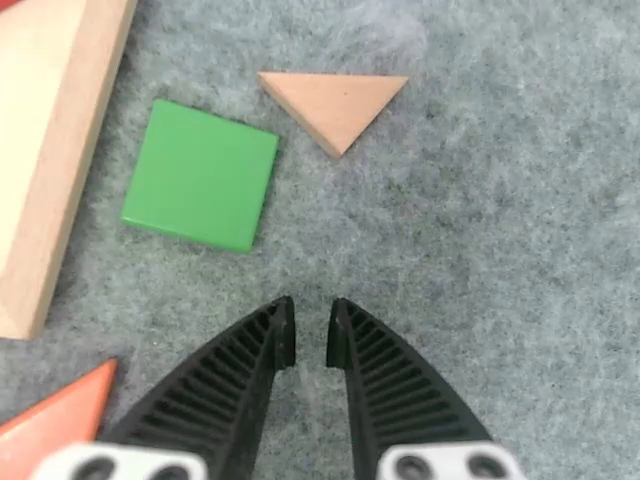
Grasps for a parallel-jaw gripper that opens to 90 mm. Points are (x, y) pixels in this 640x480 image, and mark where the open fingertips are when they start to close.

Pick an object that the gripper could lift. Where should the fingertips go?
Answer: [[171, 57], [223, 309]]

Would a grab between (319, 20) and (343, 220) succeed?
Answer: Yes

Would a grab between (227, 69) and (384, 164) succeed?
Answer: Yes

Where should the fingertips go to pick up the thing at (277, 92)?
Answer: [[330, 45], [343, 194]]

